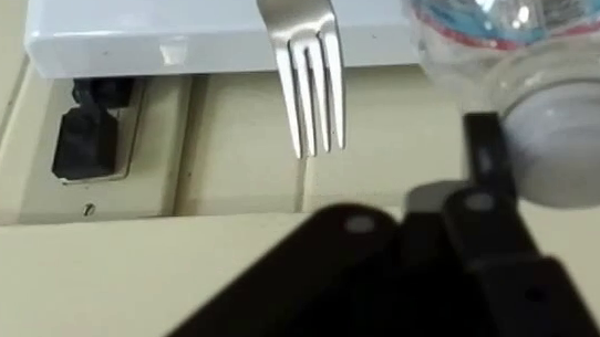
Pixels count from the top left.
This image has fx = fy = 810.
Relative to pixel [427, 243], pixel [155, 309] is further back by 10 inches.
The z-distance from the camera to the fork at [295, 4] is 10 inches.
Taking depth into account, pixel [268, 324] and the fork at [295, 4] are 7 inches apart.
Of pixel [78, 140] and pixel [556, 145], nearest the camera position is pixel [556, 145].
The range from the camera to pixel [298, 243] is 5 inches.
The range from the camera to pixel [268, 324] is 4 inches.
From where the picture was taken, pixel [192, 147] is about 17 inches away.
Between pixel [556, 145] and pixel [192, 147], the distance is 12 inches.
